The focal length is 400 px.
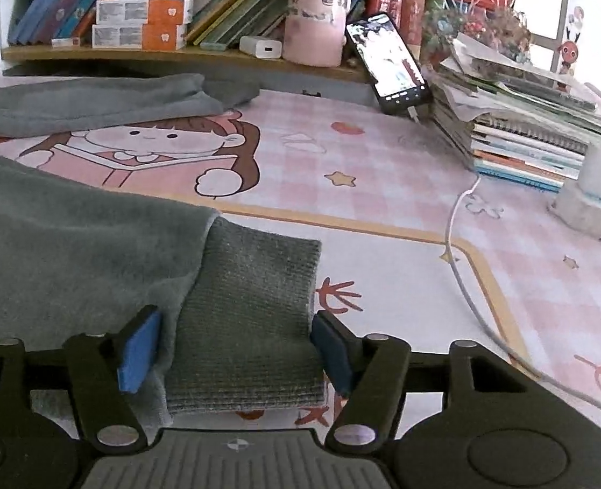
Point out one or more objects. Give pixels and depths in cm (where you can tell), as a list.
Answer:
- charger cable (457, 276)
- phone (388, 62): 51.6 cm

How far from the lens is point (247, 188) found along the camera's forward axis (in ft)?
0.919

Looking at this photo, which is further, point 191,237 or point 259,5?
point 259,5

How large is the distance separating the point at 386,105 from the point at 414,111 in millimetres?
39

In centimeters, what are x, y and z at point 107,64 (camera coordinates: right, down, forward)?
(-31.5, -30.2, 56.6)

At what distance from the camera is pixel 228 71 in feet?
1.890

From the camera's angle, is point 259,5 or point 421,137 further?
point 259,5

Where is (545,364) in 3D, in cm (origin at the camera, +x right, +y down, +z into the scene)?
(13.4, 6.4, 18.0)

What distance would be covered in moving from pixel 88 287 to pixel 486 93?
1.276 feet

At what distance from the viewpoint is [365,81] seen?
540mm

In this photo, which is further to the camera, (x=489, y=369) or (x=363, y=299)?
(x=363, y=299)

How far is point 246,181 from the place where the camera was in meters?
0.291

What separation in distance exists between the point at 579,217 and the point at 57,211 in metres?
0.421

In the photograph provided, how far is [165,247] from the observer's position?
0.581 ft

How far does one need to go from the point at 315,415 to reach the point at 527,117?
0.360 meters

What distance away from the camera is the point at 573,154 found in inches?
14.16

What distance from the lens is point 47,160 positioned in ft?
0.901

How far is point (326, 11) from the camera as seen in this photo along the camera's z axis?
47.1cm
